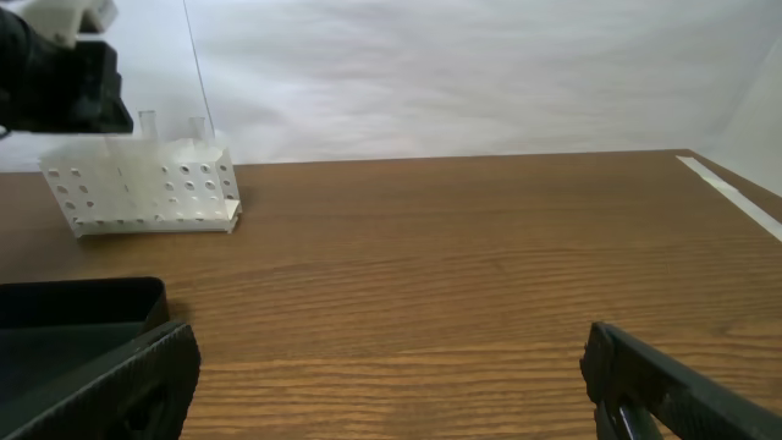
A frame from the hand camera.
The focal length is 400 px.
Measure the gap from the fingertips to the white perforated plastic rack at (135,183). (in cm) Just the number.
42.7

